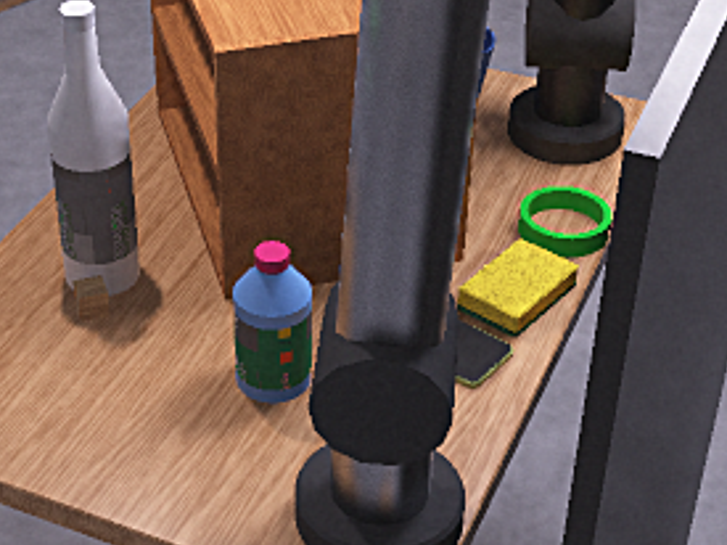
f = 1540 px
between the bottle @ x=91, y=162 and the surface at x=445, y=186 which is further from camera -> The bottle @ x=91, y=162.
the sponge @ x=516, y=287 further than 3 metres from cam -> No.
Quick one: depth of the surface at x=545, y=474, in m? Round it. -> 2.5 metres.
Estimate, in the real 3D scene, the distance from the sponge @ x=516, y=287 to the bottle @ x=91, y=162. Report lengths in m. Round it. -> 0.4 metres.
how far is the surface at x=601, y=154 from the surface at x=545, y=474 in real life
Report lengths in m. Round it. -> 0.9 metres.
